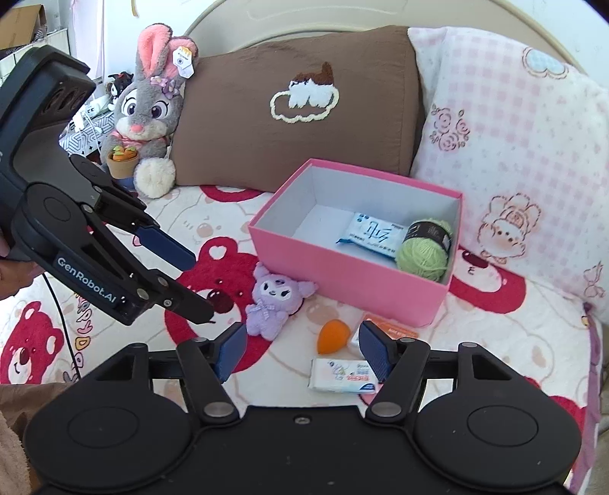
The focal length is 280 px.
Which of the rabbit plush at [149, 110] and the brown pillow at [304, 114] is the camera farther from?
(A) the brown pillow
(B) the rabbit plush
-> (B)
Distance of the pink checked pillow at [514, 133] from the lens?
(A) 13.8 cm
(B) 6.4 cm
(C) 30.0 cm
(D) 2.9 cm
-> (C)
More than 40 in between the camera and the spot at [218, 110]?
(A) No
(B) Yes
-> (A)
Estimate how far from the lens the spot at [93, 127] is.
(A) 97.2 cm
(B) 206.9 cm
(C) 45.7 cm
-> (A)
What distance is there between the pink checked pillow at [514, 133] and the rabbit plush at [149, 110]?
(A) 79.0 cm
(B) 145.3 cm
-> (A)
